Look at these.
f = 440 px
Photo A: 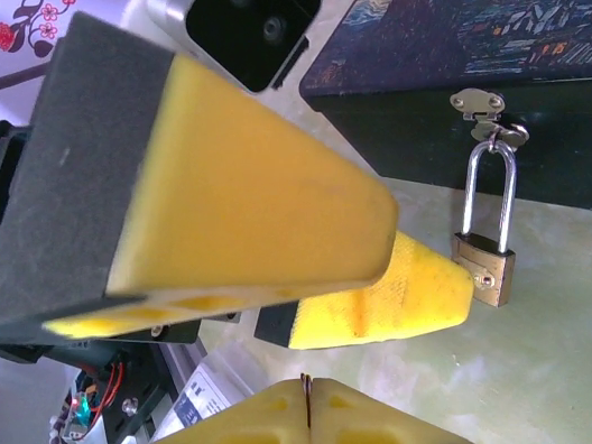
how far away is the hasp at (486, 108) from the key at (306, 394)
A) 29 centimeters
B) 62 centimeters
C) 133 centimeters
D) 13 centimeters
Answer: D)
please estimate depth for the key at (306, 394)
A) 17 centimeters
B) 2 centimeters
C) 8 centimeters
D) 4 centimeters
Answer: C)
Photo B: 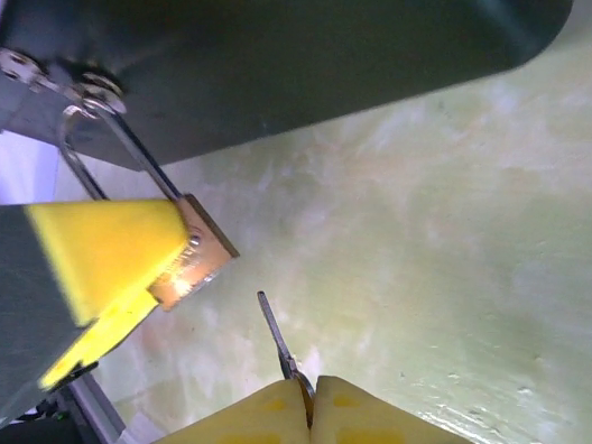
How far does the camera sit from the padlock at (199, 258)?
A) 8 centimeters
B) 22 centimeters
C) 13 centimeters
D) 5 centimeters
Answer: C)
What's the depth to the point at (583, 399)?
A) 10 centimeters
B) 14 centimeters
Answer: A)
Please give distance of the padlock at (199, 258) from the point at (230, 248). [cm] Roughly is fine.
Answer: 1 centimeter
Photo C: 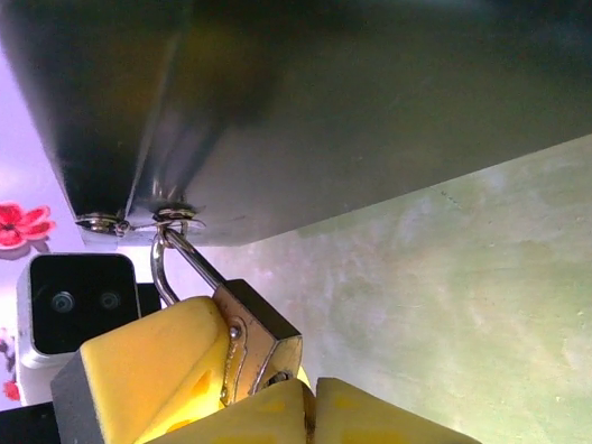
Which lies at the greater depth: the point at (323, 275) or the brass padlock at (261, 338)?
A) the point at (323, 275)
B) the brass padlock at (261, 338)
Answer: A)
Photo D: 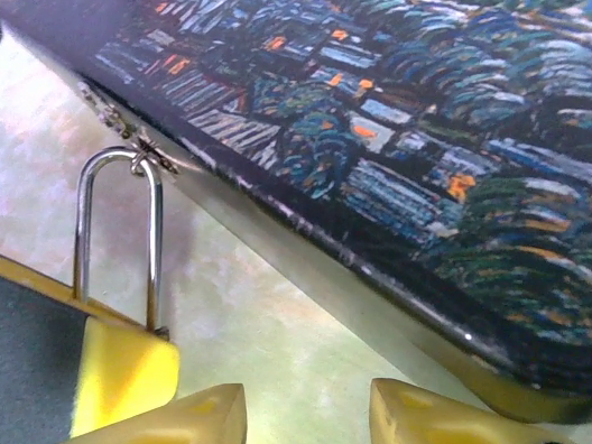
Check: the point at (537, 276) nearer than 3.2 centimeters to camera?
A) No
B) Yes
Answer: A)
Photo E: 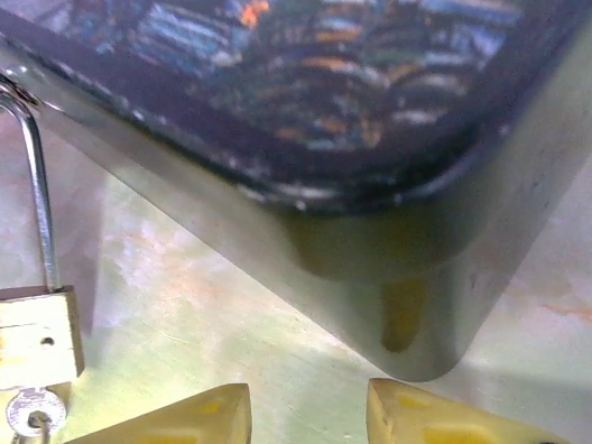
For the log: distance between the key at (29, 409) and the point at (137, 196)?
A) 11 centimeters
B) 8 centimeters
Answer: B)
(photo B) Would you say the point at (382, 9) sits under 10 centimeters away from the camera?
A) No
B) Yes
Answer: B)
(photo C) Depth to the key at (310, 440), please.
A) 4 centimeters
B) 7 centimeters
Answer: B)
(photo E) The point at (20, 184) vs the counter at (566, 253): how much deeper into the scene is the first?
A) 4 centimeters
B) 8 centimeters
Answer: B)
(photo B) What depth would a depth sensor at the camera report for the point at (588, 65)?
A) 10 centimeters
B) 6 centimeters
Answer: A)
